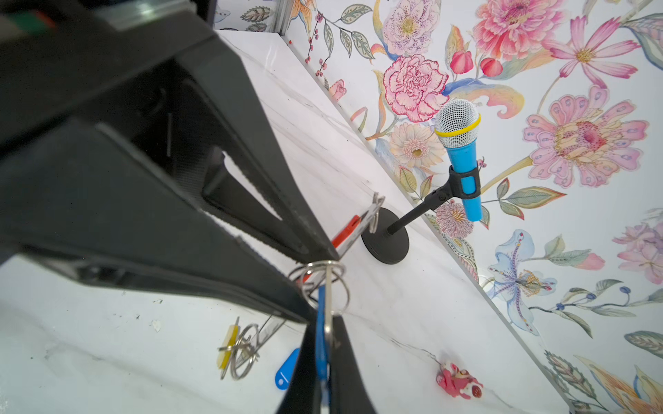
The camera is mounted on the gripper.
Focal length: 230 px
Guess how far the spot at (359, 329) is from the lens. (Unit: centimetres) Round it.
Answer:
37 cm
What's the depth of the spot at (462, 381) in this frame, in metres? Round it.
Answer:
0.35 m
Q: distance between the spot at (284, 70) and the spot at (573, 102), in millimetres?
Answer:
595 mm
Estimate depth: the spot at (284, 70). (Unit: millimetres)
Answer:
624 mm
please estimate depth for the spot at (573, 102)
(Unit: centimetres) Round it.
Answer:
38 cm
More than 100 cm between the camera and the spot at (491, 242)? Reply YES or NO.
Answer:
NO
